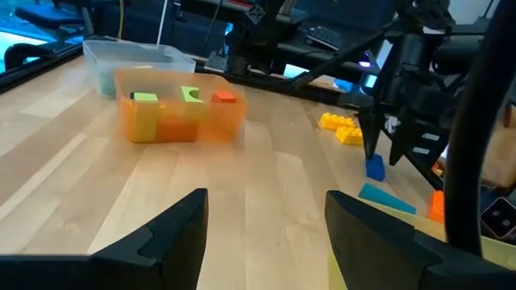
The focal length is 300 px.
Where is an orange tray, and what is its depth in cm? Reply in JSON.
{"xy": [179, 106], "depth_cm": 41.5}
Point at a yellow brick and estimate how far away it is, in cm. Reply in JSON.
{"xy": [333, 121], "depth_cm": 61.2}
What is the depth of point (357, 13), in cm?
326.4
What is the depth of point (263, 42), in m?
0.70
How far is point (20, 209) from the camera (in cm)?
28.0
